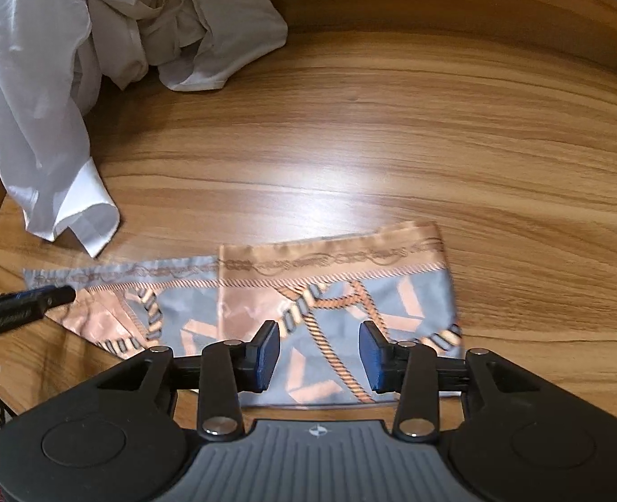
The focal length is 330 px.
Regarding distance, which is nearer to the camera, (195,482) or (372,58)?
(195,482)

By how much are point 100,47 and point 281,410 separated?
0.47 metres

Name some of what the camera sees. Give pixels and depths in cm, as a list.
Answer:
- table [508,171]: 26.4 cm
- scarf [283,288]: 26.9 cm
- tabletop [486,135]: 28.3 cm

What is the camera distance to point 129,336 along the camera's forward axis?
11.08 inches

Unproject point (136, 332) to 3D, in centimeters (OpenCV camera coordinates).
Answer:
(-16.6, 7.8, 28.2)

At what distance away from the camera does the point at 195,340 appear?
269mm

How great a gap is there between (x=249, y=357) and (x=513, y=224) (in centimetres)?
25.4

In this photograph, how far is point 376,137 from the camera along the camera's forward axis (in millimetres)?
308

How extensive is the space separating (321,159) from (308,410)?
0.734ft

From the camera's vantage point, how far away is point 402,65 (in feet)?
1.11

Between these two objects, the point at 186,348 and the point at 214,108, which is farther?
the point at 214,108

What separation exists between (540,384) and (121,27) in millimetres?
500

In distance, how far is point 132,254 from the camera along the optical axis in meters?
0.32

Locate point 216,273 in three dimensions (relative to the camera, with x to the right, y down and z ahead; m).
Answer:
(-0.082, 0.021, 0.287)

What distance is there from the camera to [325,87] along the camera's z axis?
1.143ft

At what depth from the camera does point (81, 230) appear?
0.33 metres

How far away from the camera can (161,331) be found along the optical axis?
27.8 centimetres

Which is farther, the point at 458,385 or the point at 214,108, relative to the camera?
the point at 214,108
